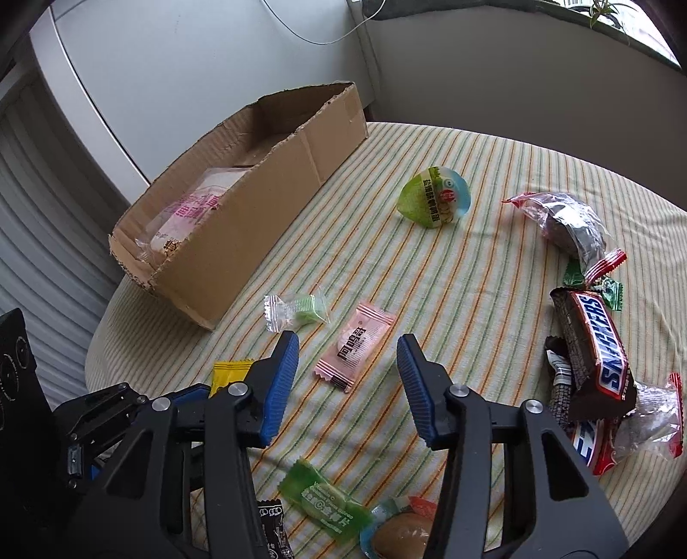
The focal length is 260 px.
I want to know how far the green jelly cup at (x=435, y=201) is from the camera. I need it in cm.
Answer:
Maybe 16.3 cm.
hey which is further back, the spot at pixel (x=303, y=225) or the pink candy at (x=354, y=346)
Answer:
The more distant is the spot at pixel (x=303, y=225).
Which object lies further away from the lens, the spot at pixel (x=245, y=116) or the spot at pixel (x=343, y=447)?
Answer:
Probably the spot at pixel (x=245, y=116).
